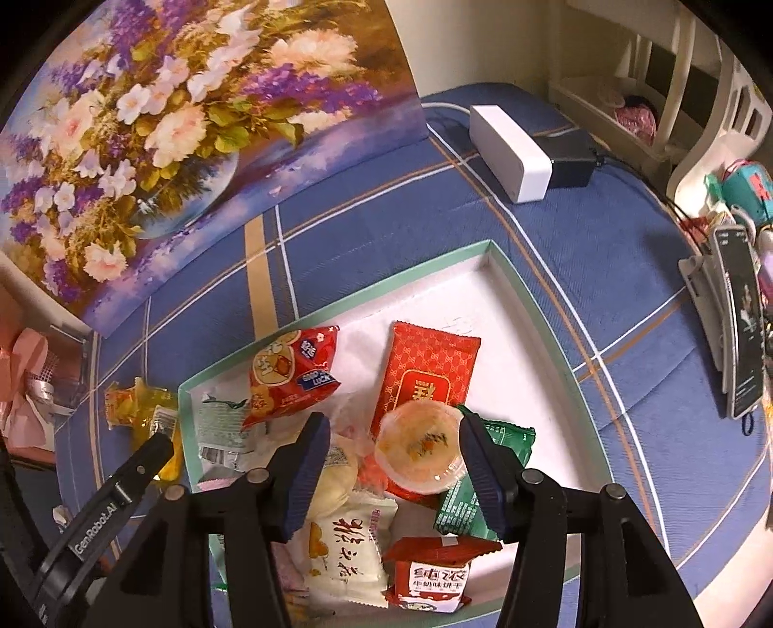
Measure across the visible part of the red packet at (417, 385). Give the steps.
True span: about 5.5 cm
Opposite edges: (384, 378), (465, 396)
Span in pixels = sqrt((465 - 384)^2 + (396 - 378)^2) = 83 px
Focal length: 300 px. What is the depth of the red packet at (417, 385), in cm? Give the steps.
Depth = focal length * true span / span in pixels = 300 * 5.5 / 83 = 19.9 cm
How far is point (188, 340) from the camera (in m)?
0.272
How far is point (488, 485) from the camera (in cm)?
7.7
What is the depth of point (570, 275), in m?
0.199
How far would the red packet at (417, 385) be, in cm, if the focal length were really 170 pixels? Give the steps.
Depth = focal length * true span / span in pixels = 170 * 5.5 / 83 = 11.3 cm
